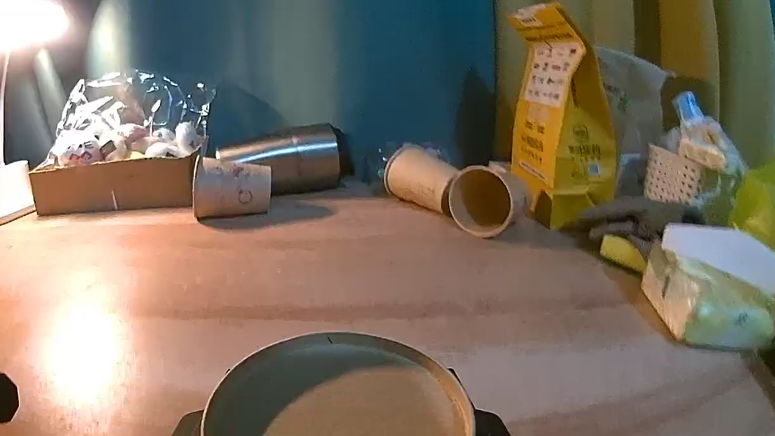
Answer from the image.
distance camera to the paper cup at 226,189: 39.9 cm
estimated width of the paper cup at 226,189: 5.9 cm
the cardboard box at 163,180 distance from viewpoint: 44.3 cm
